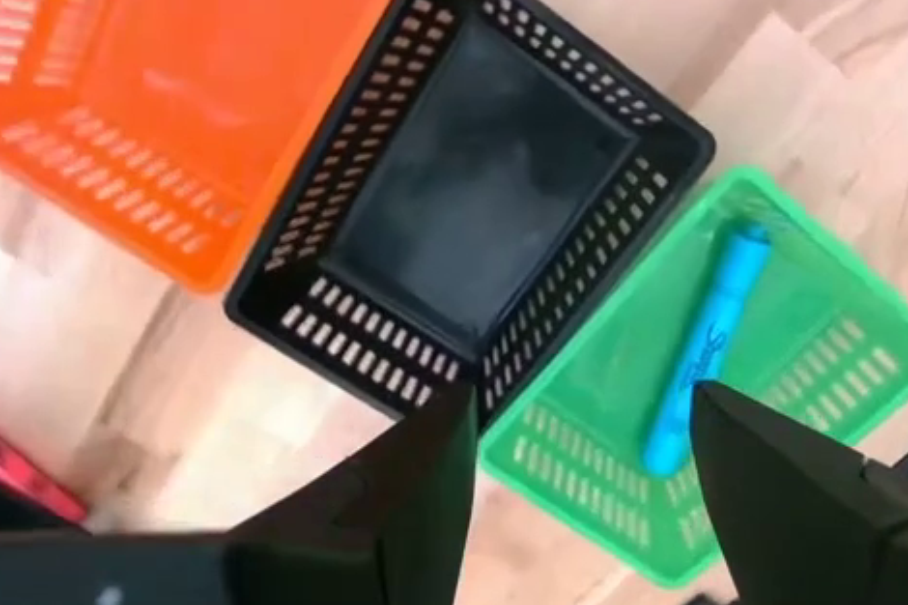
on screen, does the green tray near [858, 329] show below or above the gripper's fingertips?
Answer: Above
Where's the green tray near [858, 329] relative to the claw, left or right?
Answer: Right
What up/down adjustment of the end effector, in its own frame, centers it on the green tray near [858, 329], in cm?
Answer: 4.3 cm down
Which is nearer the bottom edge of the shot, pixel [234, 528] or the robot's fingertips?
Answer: Pixel [234, 528]
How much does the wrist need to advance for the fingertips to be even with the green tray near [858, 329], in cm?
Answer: ~14.5 cm
